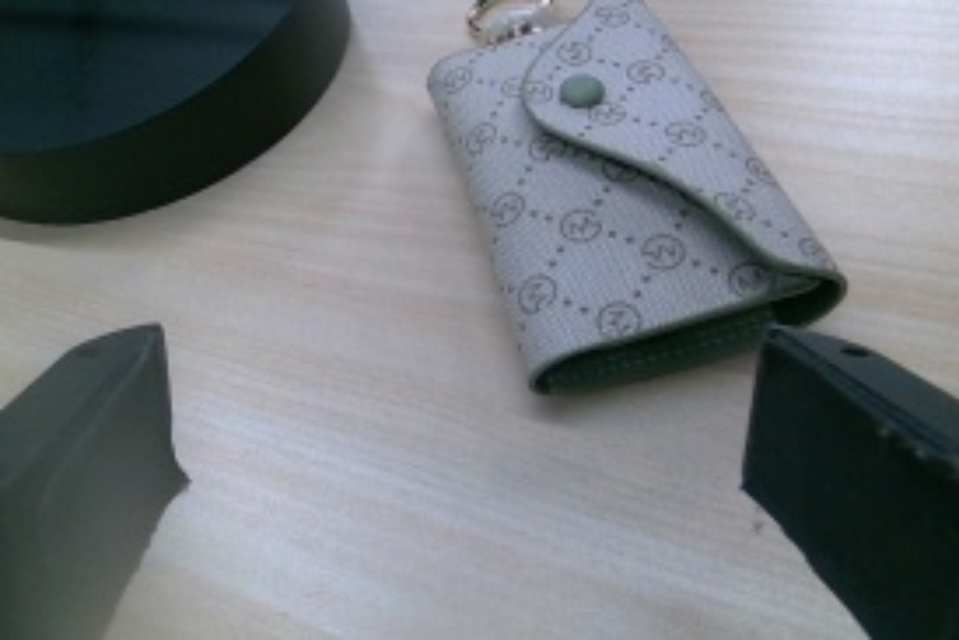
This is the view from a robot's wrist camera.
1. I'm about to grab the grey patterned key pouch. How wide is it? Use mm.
60
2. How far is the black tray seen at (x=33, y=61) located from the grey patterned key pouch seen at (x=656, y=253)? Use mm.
240
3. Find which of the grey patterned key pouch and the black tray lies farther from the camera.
black tray
